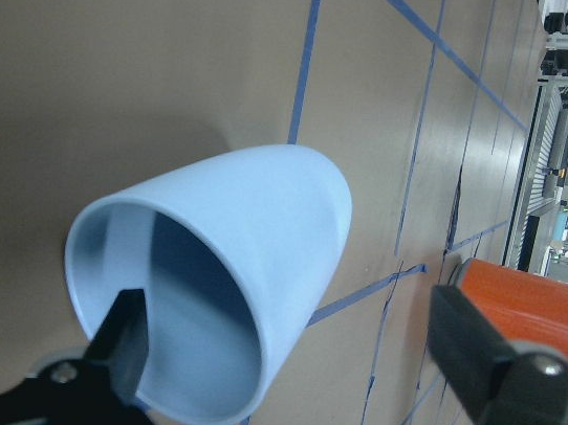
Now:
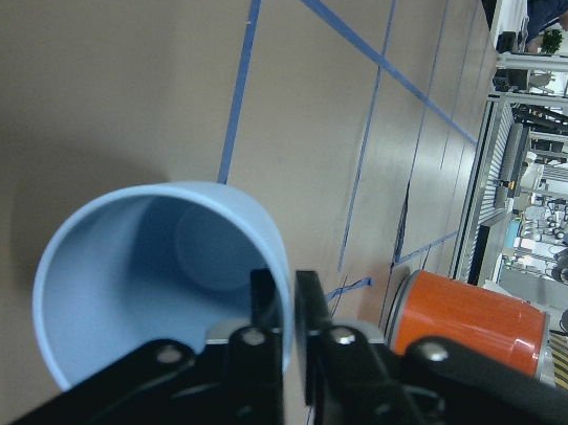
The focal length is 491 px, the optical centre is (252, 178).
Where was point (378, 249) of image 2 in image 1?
[432, 235]
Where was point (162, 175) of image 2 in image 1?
[239, 146]
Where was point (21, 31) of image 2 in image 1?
[111, 0]
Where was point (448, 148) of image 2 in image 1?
[498, 132]
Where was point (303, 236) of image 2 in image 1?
[362, 217]
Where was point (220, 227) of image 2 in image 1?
hidden
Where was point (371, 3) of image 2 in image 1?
out of view
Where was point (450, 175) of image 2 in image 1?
[500, 161]
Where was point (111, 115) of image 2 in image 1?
[190, 87]
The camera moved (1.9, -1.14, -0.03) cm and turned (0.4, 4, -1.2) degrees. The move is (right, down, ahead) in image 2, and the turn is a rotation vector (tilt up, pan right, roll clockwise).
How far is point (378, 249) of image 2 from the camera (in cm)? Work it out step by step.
In image 1: (432, 235)
Lens distortion: small
Without the rotation = (432, 235) rotated by (-0.4, -4, 1.2) degrees = (393, 240)
Parallax in x = 393 − 378 = 15 px
Pixels from centre = 393 − 252 = 141 px
Depth = (focal length × move right − pixels from centre × move ahead) / parallax = (491 × 1.9 − 141 × (-0.03)) / 15 = (932.9 − (-4.23)) / 15 = 937.13 / 15 = 62.5 cm
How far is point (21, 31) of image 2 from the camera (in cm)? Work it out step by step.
In image 1: (111, 0)
Lens distortion: small
Without the rotation = (111, 0) rotated by (-0.4, -4, 1.2) degrees = (77, -3)
Parallax in x = 77 − 21 = 56 px
Pixels from centre = 77 − 252 = -175 px
Depth = (focal length × move right − pixels from centre × move ahead) / parallax = (491 × 1.9 − (-175) × (-0.03)) / 56 = (932.9 − 5.25) / 56 = 927.65 / 56 = 16.6 cm
